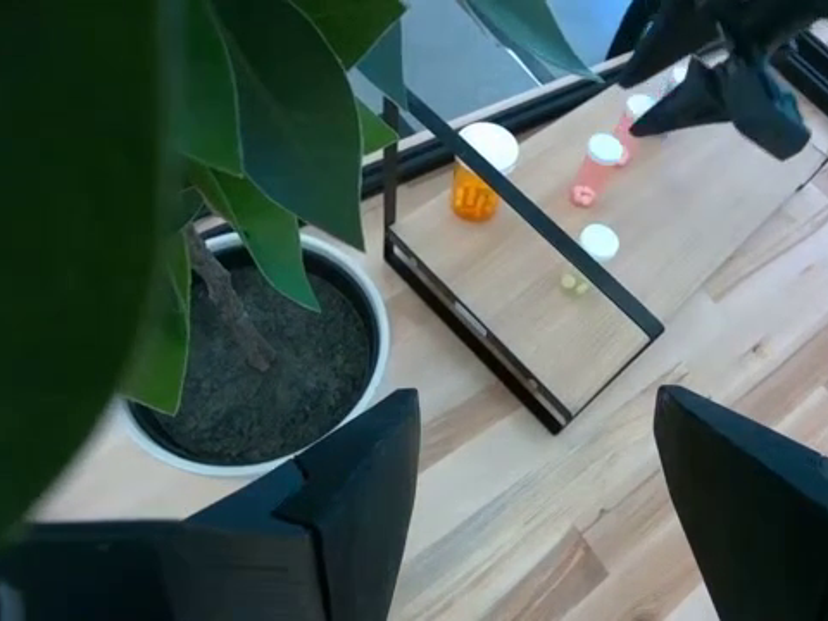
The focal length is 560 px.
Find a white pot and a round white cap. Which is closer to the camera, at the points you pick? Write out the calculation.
White pot: pixel (149, 442), depth ~ 24.8 cm
Round white cap: pixel (490, 138), depth ~ 40.0 cm
Comparison: 24.8 < 40.0
Answer: white pot
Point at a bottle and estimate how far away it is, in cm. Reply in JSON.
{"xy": [606, 147], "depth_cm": 42.4}
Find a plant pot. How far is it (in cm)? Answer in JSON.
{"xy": [192, 442], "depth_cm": 27.0}
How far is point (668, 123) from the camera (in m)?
0.369
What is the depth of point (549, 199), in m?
0.471
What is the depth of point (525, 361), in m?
0.399
